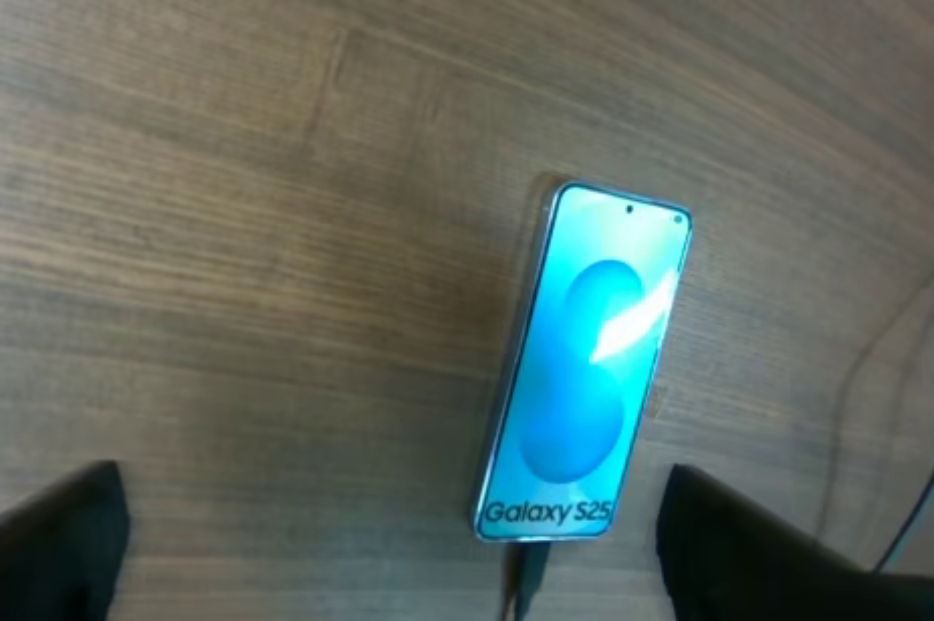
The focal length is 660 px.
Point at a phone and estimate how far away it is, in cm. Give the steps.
Position in the image: (616, 234)
Endpoints: (533, 540), (626, 193)
Size in the image = √((626 - 533)² + (540 - 193)²) = 359 px
Actual size ≈ 14.6 cm
Depth = focal length × actual size / size in the image = 660 × 14.6 / 359 = 26.8 cm
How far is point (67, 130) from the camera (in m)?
0.182
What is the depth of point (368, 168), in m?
0.219
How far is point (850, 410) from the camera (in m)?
0.355
